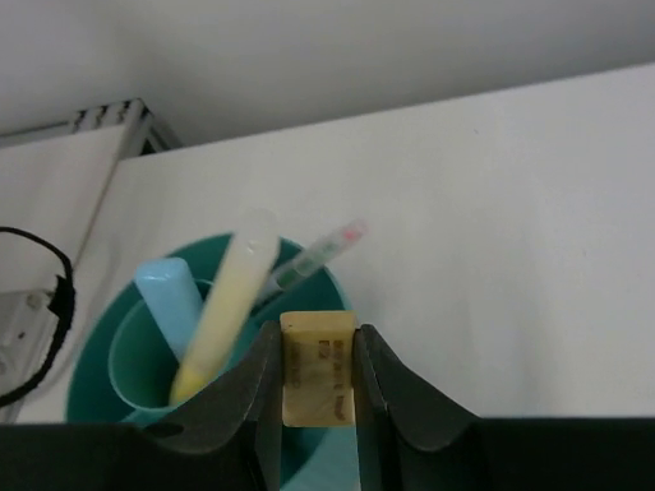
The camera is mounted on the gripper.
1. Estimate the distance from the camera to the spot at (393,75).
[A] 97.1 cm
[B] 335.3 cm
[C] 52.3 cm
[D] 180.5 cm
C
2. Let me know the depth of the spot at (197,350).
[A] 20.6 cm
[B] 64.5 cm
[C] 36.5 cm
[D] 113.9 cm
A
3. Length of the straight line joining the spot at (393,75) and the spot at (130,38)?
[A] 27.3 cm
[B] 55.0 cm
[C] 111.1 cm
A
